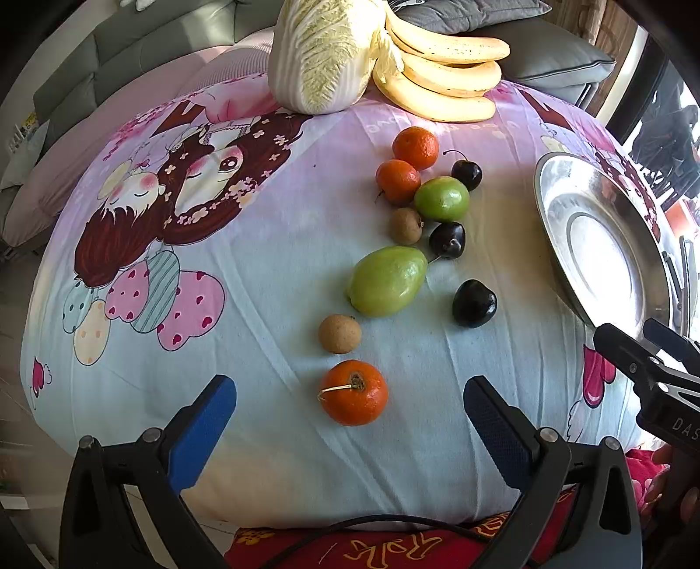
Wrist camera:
Would the gripper, opening to 7 centimetres, be wide enough for the pale green fruit at (387, 279)?
A) No
B) Yes
B) Yes
On the screen, to get to the round green fruit at (441, 200), which vertical direction does the dark cherry at (475, 305) need to take?
A) up
B) down
A) up
From the round green fruit at (441, 200), in which camera directions and by how much does the pale green fruit at (387, 279) lie? Left/right, up/down, forward/back please.
A) left 4.1 centimetres; up 5.6 centimetres; back 1.7 centimetres
B) left 4.1 centimetres; down 5.6 centimetres; back 1.7 centimetres
C) right 4.1 centimetres; down 5.6 centimetres; back 1.7 centimetres
D) right 4.1 centimetres; up 5.6 centimetres; back 1.7 centimetres
B) left 4.1 centimetres; down 5.6 centimetres; back 1.7 centimetres
With the gripper camera fixed, should the dark cherry at (475, 305) be shifted right or left to centre it horizontally?
A) right
B) left
B) left
